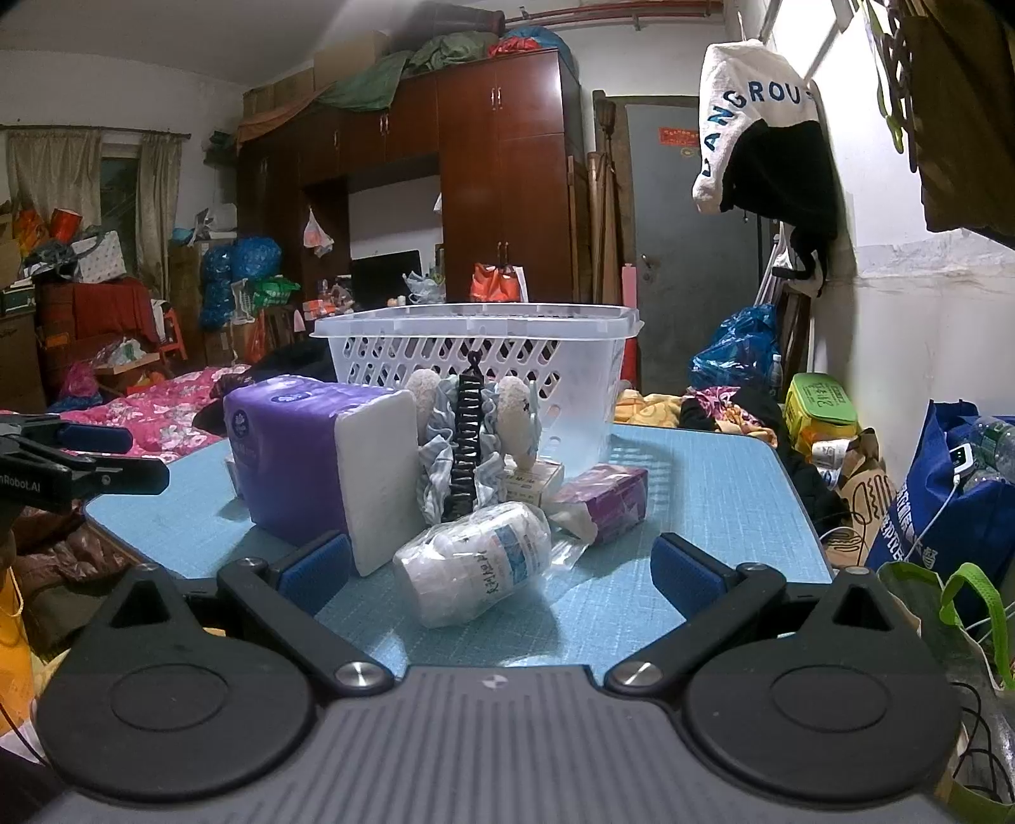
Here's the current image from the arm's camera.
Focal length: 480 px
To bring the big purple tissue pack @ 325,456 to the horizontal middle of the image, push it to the right.
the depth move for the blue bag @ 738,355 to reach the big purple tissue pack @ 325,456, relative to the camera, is closer
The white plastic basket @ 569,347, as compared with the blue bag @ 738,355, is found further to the left in the image.
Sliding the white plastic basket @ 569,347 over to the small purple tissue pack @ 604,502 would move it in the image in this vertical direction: down.
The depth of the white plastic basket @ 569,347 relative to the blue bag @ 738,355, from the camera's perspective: closer.
